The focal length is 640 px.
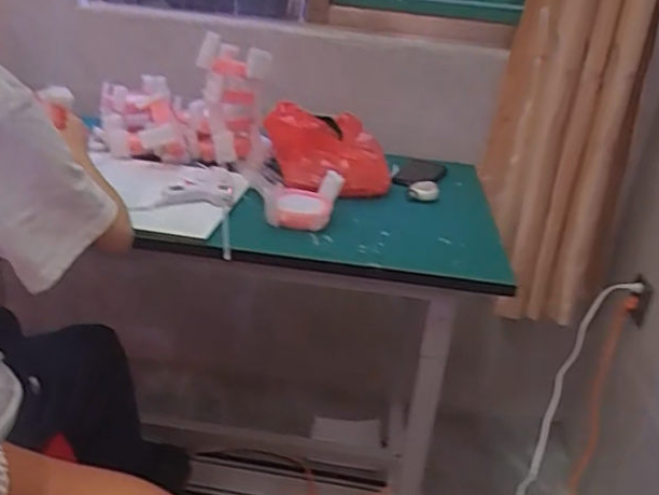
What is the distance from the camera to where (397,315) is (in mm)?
1530

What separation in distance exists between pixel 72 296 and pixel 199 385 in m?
0.441

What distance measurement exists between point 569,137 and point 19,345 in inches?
48.37

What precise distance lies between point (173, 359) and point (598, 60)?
134.2 centimetres

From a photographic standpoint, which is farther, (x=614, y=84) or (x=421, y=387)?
(x=421, y=387)

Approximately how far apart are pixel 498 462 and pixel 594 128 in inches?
36.33

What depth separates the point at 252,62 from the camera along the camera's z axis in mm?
1172

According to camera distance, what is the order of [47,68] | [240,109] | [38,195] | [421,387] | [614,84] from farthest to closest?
1. [421,387]
2. [47,68]
3. [614,84]
4. [240,109]
5. [38,195]

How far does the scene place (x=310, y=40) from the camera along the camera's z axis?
4.887 feet

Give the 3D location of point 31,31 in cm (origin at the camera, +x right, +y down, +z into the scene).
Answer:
(-71.1, -51.5, 152.2)

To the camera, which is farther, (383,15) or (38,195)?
(383,15)

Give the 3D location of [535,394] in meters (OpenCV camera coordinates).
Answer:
(0.522, 0.370, 1.616)

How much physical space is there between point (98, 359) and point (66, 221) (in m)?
0.411

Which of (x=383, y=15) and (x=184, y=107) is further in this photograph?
(x=383, y=15)

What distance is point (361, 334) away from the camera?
1.629m

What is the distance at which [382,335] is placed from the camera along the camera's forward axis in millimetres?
1601

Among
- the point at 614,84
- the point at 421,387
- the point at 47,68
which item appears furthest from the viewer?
the point at 421,387

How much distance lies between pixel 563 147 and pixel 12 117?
1.203m

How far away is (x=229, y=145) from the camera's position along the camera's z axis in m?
1.212

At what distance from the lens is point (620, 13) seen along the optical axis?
133.4cm

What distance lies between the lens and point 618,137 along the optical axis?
1.463 metres

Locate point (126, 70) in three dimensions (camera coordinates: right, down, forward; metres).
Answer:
(-0.465, -0.405, 1.461)

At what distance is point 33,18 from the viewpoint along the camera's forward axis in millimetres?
1510
